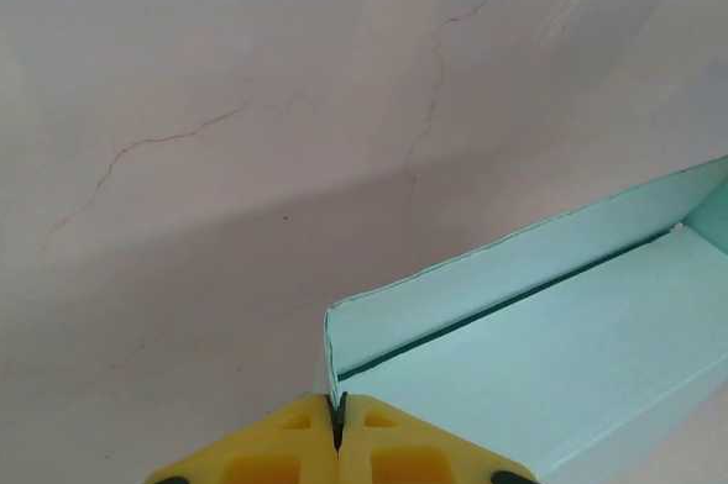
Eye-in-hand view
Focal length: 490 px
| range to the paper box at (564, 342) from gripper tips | 72mm. |
